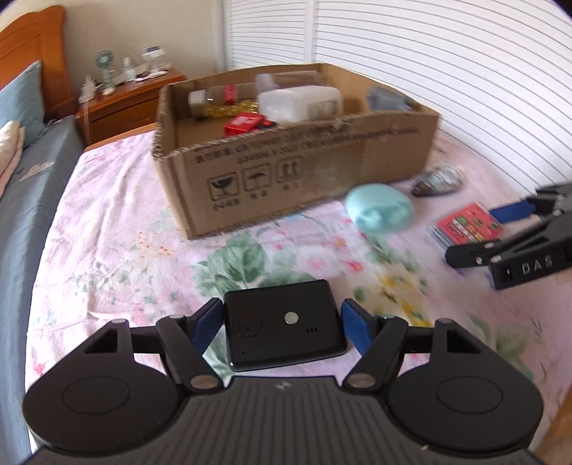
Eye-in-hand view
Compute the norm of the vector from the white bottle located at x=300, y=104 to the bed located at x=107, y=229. Between the white bottle located at x=300, y=104 and the bed located at x=107, y=229, the distance is 0.231 m.
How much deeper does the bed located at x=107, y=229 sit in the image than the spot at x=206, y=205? Relative to the camera, the bed located at x=107, y=229 is deeper than the spot at x=206, y=205 by 0.031 m.
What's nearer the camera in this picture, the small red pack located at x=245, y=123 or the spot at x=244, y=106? Of the small red pack located at x=245, y=123 and the spot at x=244, y=106, the one in front from the camera's view is the small red pack located at x=245, y=123.
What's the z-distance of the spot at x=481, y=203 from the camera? The estimated depth of the spot at x=481, y=203 from the camera is 0.237 m.
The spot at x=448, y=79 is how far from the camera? The estimated depth of the spot at x=448, y=79 from the camera is 0.385 m.
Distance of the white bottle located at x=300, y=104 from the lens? As far as I can tell, the white bottle located at x=300, y=104 is 0.258 m from the camera.
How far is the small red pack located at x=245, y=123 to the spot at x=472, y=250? The actual distance between the small red pack located at x=245, y=123 and the spot at x=472, y=250 is close to 0.221 m.
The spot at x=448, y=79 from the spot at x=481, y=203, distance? The Euclidean distance from the spot at x=448, y=79 to the spot at x=481, y=203 measures 0.333 m.
